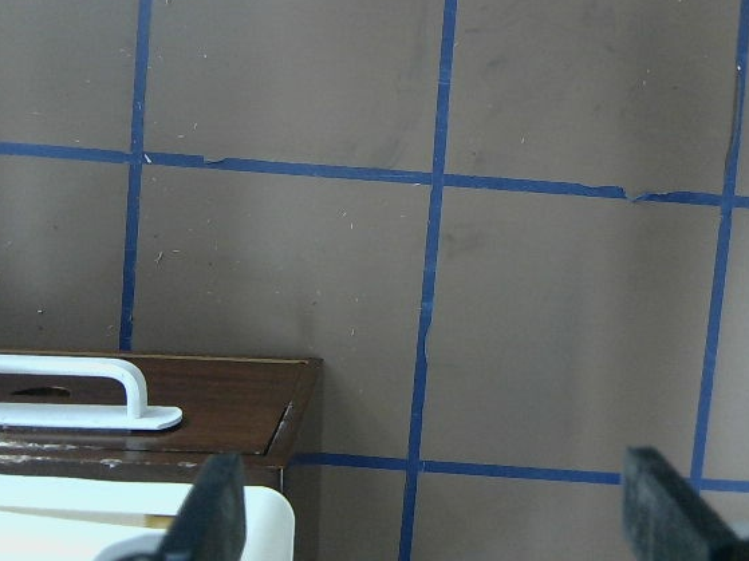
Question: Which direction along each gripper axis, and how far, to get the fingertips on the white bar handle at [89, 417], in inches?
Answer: 7.6 inches to the left, 2.9 inches down, 8.3 inches forward

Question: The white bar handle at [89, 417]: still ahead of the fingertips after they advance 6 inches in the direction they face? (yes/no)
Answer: yes

